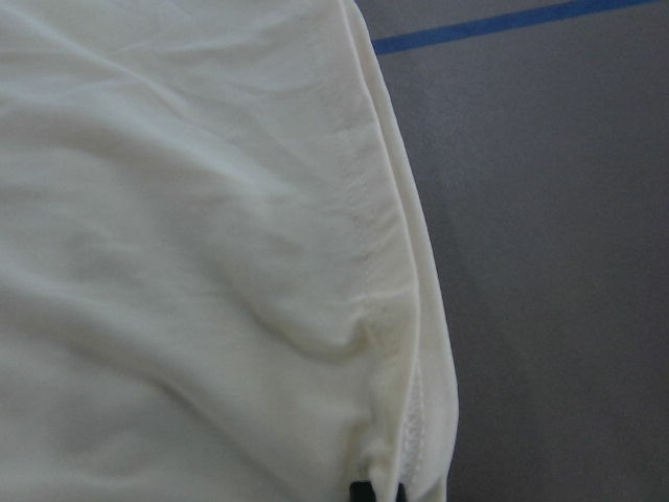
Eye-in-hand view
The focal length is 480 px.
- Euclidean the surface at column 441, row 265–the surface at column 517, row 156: 6 cm.
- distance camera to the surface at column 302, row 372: 17 cm.
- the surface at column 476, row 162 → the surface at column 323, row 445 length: 13 cm.
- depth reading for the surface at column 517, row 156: 21 cm.
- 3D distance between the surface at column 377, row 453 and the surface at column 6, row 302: 15 cm.
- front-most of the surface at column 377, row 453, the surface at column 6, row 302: The surface at column 377, row 453.
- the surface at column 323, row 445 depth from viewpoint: 16 cm.
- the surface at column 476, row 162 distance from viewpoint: 21 cm.
